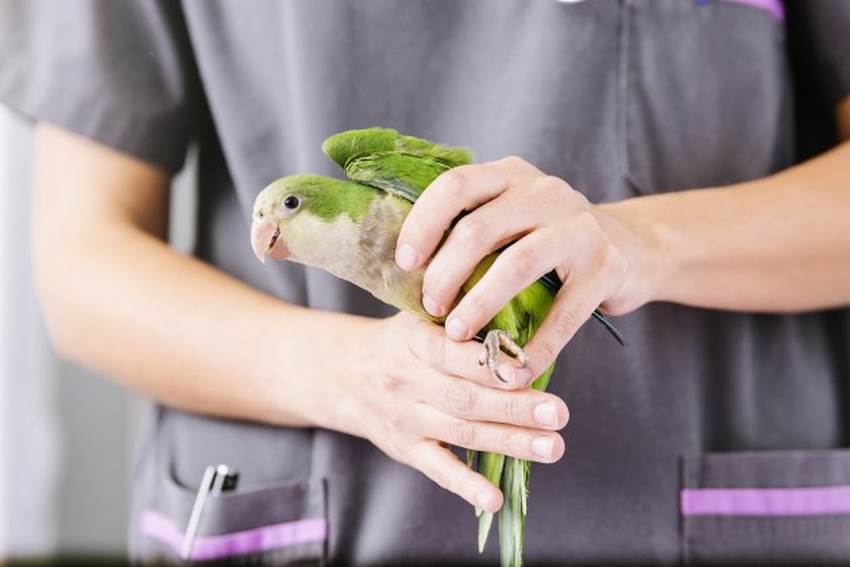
Operator: I'd like the real length of the metal pen clip, please. (Unit: millimetres) Just the number.
Robot: 43
